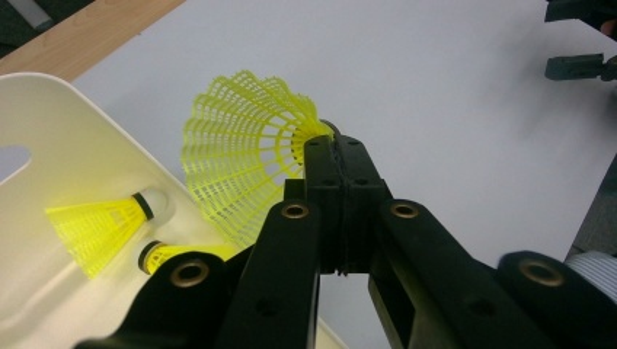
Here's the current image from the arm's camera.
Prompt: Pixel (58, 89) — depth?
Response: From the viewpoint of this photo, pixel (58, 89) is 17.2 cm away.

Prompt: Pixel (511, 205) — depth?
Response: From the viewpoint of this photo, pixel (511, 205) is 32.3 cm away.

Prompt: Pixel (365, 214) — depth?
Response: From the viewpoint of this photo, pixel (365, 214) is 8.9 cm away.

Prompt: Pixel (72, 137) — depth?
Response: From the viewpoint of this photo, pixel (72, 137) is 21.3 cm away.

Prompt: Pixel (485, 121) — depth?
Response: From the viewpoint of this photo, pixel (485, 121) is 35.6 cm away.

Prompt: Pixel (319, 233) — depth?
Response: From the viewpoint of this photo, pixel (319, 233) is 7.3 cm away.

